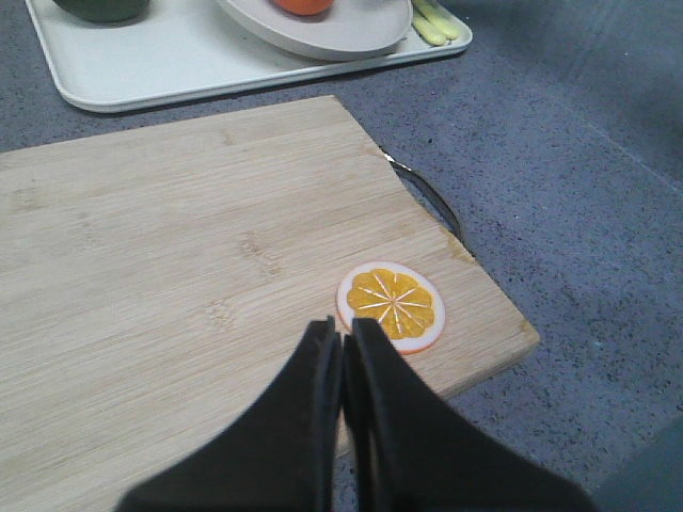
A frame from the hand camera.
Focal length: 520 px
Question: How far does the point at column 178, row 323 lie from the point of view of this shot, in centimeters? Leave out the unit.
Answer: 25.9

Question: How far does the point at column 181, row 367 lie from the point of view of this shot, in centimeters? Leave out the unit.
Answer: 24.4

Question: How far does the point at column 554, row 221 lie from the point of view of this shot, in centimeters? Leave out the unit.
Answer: 36.6

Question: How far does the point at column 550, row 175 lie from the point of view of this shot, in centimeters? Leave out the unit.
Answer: 40.0

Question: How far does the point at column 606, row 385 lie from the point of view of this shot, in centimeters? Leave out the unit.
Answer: 28.3

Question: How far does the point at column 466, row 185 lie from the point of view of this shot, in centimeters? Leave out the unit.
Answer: 37.9

